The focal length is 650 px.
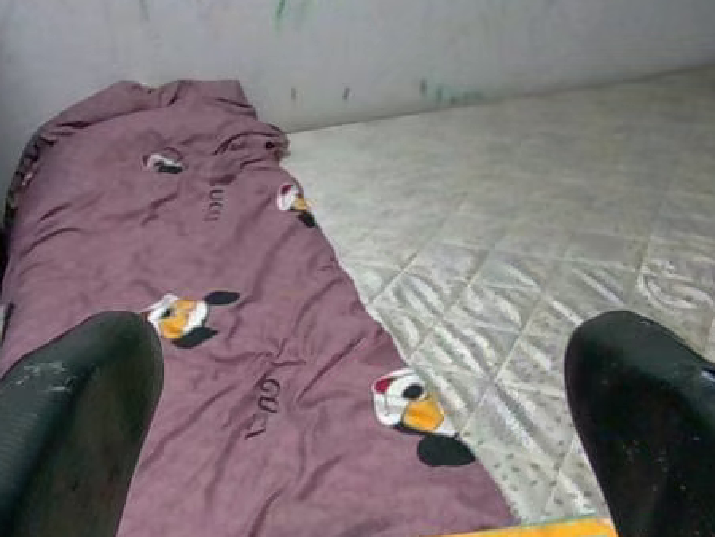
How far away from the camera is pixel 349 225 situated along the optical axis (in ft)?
3.317

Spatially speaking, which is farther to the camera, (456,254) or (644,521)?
(456,254)

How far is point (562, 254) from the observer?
2.954 ft

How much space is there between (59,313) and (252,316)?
0.834 feet

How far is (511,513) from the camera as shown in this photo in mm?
516

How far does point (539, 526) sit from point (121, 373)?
452mm

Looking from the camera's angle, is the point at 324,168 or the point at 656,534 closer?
the point at 656,534

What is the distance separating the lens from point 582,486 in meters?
0.551

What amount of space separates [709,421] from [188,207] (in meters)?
1.001

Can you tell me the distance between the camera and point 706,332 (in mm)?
731

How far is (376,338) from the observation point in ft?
2.344

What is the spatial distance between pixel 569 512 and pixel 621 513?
1.624ft

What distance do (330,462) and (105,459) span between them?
49.7cm

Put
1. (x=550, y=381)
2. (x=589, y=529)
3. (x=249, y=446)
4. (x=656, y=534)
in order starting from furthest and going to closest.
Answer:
(x=550, y=381)
(x=249, y=446)
(x=589, y=529)
(x=656, y=534)

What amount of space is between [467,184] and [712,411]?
108.5 cm

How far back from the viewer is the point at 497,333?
2.445ft

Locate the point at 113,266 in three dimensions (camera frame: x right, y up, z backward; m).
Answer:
(-0.339, 0.002, -0.879)

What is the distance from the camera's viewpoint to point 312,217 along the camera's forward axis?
1.002 m

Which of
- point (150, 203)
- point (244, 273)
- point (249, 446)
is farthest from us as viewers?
point (150, 203)

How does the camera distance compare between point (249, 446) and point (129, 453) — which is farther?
point (249, 446)

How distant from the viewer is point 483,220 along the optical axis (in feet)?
3.289

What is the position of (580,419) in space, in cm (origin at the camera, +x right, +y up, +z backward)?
(3.3, -2.3, -9.7)

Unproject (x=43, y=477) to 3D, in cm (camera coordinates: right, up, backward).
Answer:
(-3.1, -2.0, -6.0)
